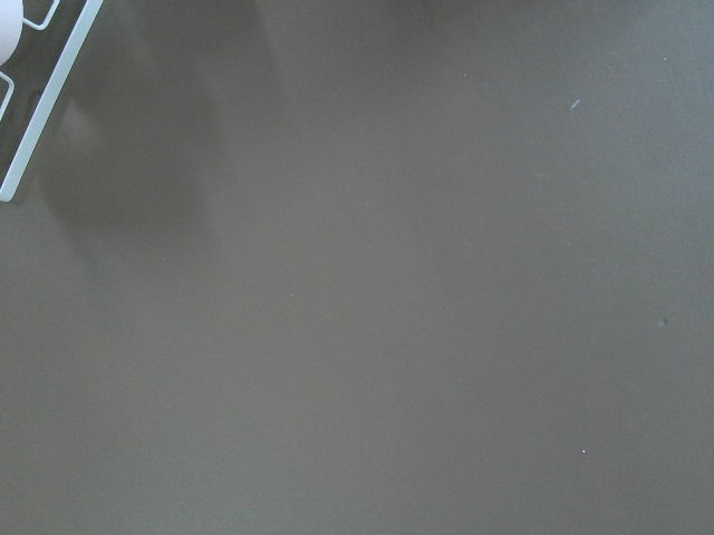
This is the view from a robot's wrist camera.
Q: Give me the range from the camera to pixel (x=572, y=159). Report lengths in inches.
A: approximately 14.8 inches
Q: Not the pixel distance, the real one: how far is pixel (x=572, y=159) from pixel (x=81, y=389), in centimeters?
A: approximately 40.1 centimeters
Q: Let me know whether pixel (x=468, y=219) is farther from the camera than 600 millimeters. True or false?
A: false
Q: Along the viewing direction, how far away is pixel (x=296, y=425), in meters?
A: approximately 0.382 meters
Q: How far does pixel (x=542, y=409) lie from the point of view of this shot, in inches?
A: approximately 14.7 inches
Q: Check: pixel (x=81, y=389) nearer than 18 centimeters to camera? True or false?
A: false
